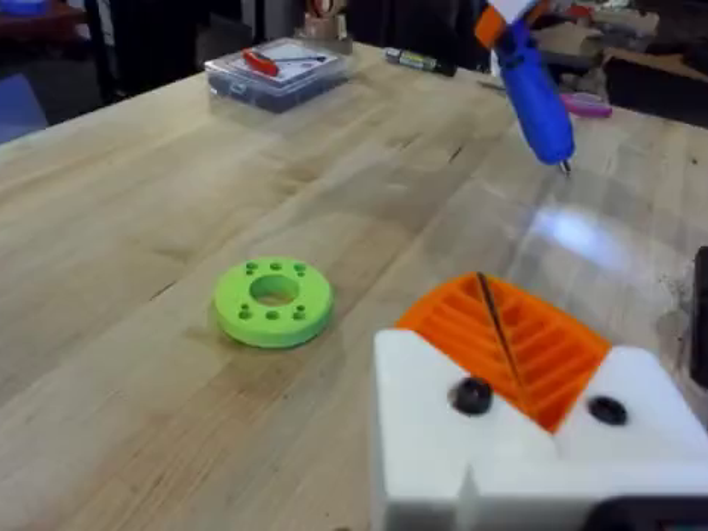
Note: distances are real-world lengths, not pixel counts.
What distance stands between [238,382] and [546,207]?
0.397 m

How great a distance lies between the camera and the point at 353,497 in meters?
0.303

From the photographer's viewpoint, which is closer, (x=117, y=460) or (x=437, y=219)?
(x=117, y=460)

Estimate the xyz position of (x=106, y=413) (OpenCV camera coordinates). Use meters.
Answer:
(-0.153, 0.092, 0.330)

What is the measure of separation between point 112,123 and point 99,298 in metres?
0.334

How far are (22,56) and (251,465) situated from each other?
12.667 feet

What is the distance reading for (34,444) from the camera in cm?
30.9

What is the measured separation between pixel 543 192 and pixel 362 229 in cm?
23.5

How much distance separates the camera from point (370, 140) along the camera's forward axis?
2.253ft

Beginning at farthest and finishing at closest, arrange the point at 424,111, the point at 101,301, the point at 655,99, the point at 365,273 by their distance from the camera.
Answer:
the point at 655,99 → the point at 424,111 → the point at 365,273 → the point at 101,301

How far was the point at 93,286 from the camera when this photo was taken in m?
0.422

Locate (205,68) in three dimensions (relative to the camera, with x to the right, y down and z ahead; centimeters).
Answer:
(-20.9, -27.7, 75.7)

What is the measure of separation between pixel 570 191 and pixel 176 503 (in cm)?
52.8

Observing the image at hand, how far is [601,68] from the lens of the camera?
5.110ft

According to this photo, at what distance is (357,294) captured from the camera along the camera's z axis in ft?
1.462

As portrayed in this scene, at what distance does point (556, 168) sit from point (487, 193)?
0.415 ft

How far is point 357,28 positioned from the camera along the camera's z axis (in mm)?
1711

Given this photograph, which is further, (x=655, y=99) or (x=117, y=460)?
(x=655, y=99)

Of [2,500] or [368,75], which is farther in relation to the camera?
[368,75]

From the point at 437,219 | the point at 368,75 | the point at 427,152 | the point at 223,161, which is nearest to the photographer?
the point at 437,219

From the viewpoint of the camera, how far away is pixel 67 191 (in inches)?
20.78

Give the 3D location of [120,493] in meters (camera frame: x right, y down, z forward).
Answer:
(-0.128, 0.125, 0.291)

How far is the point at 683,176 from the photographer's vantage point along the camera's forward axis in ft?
2.247
